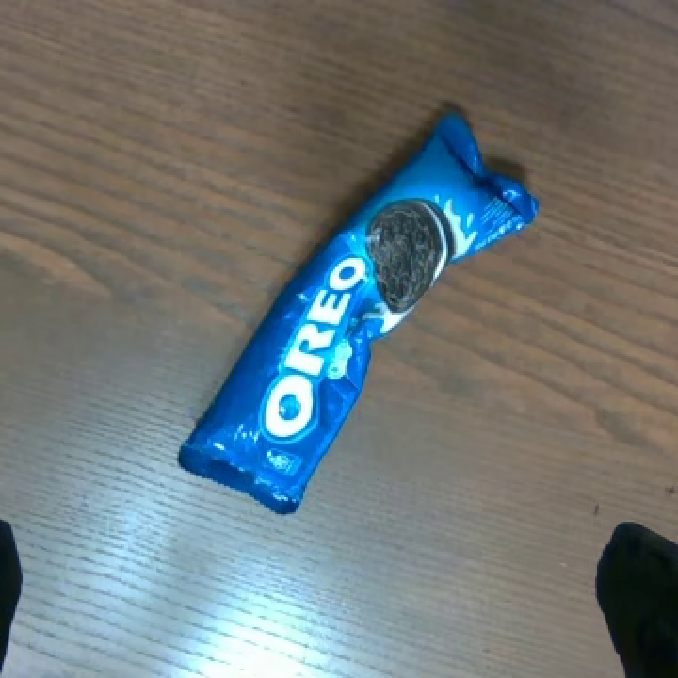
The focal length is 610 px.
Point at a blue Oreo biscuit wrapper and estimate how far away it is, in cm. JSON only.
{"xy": [449, 206], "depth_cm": 26.1}
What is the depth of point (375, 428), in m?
0.298
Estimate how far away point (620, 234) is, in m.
0.295
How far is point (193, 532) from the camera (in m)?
0.300
